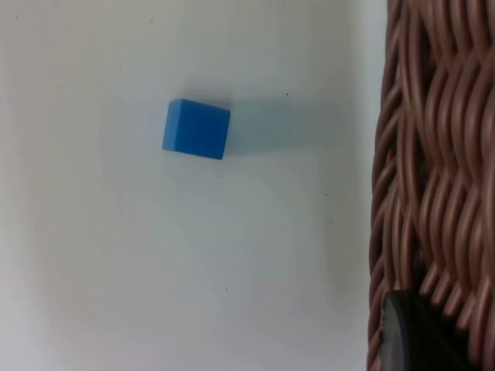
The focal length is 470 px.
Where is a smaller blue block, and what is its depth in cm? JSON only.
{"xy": [196, 129], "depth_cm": 26.2}
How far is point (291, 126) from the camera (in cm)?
31.6
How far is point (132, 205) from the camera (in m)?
0.28
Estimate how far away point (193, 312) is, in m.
0.30
